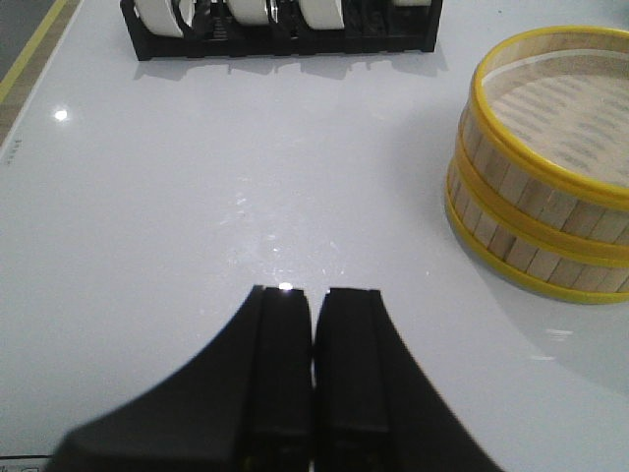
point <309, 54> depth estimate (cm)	65.3
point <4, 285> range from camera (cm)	43.2
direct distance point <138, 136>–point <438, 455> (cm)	54.9
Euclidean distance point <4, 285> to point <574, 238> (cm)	47.5
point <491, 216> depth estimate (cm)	39.9
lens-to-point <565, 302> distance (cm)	40.8
